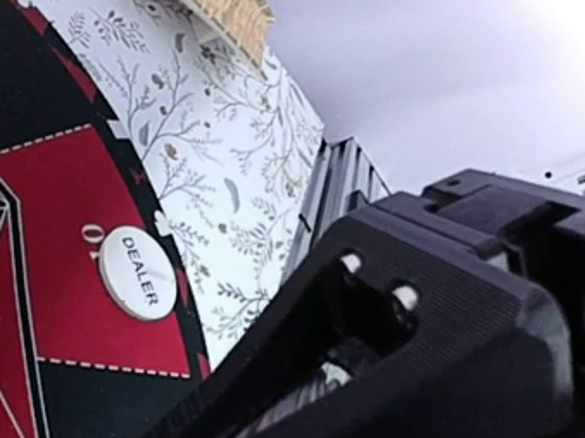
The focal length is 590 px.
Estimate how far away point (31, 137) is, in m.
0.248
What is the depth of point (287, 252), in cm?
42.3
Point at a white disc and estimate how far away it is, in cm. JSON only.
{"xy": [137, 269], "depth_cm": 27.2}
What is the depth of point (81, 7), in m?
0.318
